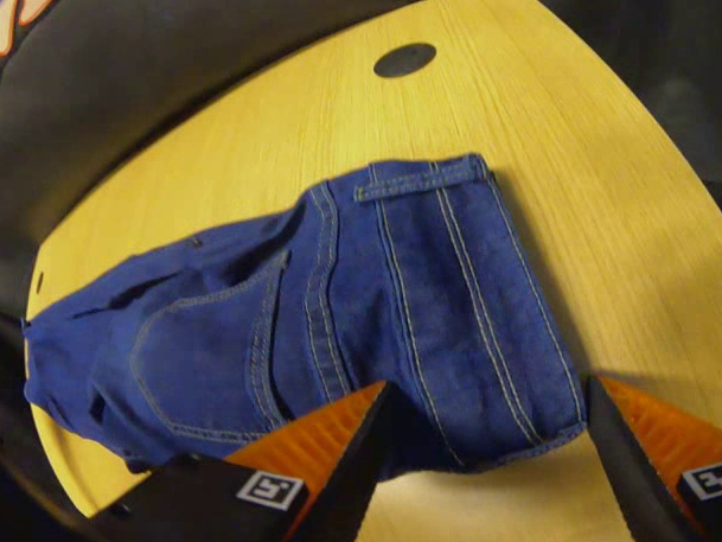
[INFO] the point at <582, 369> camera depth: 6.0 in
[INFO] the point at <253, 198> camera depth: 12.3 in
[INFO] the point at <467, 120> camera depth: 9.7 in
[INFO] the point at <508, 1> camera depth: 11.5 in
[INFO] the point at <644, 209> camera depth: 6.5 in
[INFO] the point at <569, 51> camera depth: 9.3 in
